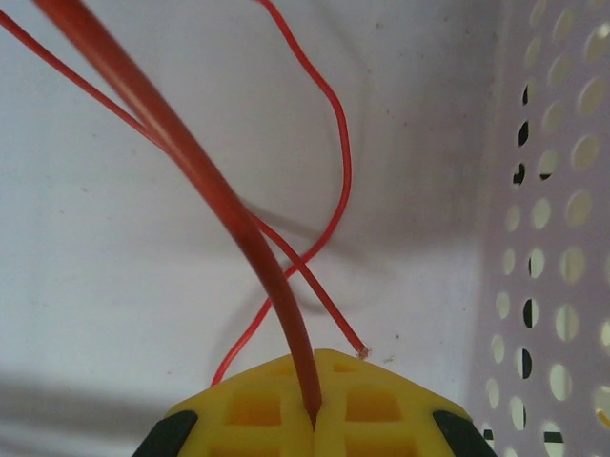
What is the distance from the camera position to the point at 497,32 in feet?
0.486

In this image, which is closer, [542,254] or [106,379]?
[542,254]

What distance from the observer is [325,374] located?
0.076 metres

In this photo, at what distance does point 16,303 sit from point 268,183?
0.382ft

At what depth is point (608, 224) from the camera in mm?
89

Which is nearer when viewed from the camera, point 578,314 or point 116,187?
point 578,314

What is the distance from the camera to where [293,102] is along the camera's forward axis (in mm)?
152

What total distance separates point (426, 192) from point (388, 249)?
2.7cm

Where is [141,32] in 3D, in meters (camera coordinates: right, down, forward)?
(-0.069, -0.084, 0.158)

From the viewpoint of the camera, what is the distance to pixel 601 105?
0.317 ft

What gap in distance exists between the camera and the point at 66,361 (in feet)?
0.502

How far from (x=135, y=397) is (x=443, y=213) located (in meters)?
0.143

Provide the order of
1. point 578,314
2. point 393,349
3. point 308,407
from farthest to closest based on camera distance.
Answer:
point 393,349 → point 578,314 → point 308,407

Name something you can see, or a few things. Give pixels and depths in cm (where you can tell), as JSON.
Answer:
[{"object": "red cable", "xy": [210, 181]}, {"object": "lavender basket", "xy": [553, 239], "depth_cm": 10.8}]

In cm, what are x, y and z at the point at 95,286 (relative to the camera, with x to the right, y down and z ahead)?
(-8.6, 2.2, 15.4)

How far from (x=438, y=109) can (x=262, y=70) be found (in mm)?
73

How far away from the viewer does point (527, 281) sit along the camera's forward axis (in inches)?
4.63

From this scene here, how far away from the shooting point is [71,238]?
15.5 cm
